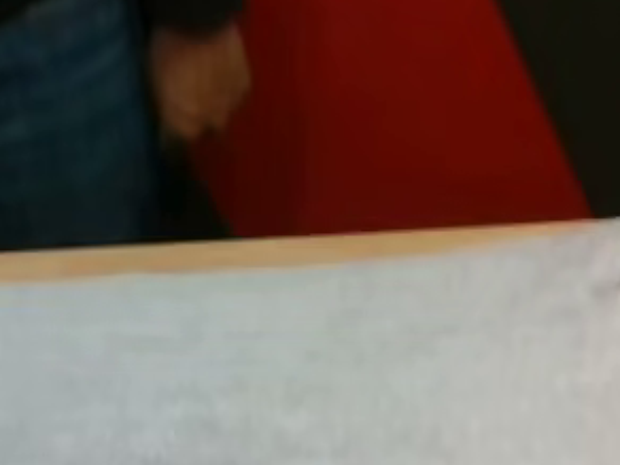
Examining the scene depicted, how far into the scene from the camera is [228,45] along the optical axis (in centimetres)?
92.7

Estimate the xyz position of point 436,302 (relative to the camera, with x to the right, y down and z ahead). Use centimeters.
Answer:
(7.0, 3.9, 72.8)

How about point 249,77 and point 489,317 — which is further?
point 249,77

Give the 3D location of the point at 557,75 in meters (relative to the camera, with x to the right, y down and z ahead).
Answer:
(0.182, -0.115, 1.001)

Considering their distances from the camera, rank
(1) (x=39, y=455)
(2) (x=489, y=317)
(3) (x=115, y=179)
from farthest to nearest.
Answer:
(3) (x=115, y=179) → (2) (x=489, y=317) → (1) (x=39, y=455)

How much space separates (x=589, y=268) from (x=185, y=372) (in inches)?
9.26

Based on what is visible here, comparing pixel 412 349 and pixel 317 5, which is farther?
pixel 317 5

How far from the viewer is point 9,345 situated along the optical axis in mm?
727

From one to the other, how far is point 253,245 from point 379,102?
249mm

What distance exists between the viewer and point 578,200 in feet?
3.45

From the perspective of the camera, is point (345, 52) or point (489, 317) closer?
point (489, 317)

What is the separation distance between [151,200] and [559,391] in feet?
1.30

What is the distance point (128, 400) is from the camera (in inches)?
26.42

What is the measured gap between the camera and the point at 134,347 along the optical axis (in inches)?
28.12

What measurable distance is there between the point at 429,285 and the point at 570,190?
0.34 metres

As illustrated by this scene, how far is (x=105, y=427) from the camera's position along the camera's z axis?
2.141ft

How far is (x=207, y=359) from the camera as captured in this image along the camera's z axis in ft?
2.29

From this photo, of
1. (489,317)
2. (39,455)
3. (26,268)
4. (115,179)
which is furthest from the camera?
(115,179)

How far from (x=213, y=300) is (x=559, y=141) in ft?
1.27

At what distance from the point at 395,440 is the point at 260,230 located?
45.0 cm

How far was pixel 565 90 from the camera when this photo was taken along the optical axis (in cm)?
100.7

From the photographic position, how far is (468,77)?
99.9cm

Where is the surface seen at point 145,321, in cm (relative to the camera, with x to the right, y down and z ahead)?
(-9.4, 5.1, 73.5)
